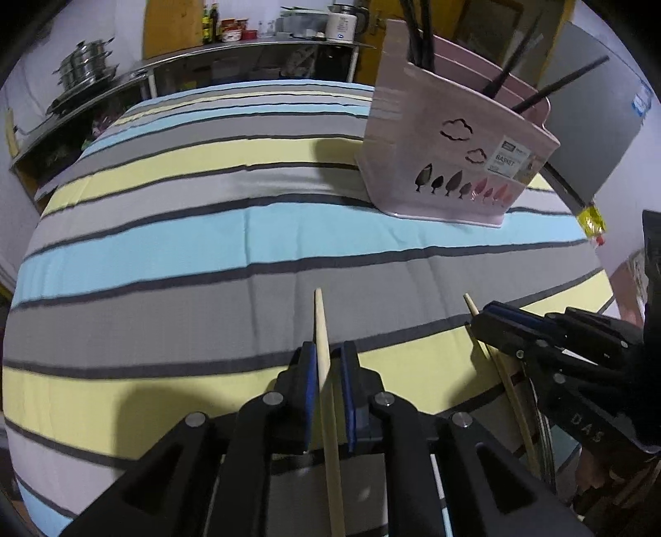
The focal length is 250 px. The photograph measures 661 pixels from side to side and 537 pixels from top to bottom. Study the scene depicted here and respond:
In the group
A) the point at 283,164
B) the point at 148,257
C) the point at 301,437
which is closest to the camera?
the point at 301,437

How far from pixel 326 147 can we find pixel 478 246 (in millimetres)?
162

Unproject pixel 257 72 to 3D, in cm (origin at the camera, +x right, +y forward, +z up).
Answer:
(-39.0, 102.7, 119.1)

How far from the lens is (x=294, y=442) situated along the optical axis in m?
0.07

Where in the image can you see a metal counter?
[266,41]

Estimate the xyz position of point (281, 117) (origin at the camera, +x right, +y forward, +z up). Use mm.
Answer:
(-52, 239, 187)

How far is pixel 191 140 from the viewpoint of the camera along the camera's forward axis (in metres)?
0.20

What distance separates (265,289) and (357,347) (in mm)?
58

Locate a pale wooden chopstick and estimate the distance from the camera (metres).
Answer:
(323, 330), 0.125 metres

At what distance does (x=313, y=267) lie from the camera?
0.481 feet

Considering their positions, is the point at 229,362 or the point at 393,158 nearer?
the point at 229,362

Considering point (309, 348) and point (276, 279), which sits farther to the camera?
point (276, 279)

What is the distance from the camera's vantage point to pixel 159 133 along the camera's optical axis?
0.20 m

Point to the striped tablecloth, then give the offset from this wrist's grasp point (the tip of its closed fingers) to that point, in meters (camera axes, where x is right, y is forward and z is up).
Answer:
(165,247), offset (-0.103, 0.007, 0.058)

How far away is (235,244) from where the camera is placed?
14.6 cm

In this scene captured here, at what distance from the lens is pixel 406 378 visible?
0.403 ft

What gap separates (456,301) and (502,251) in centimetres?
8.8

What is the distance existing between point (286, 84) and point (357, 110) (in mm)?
182

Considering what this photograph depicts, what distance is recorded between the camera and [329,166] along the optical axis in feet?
0.66

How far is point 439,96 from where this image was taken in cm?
10.1
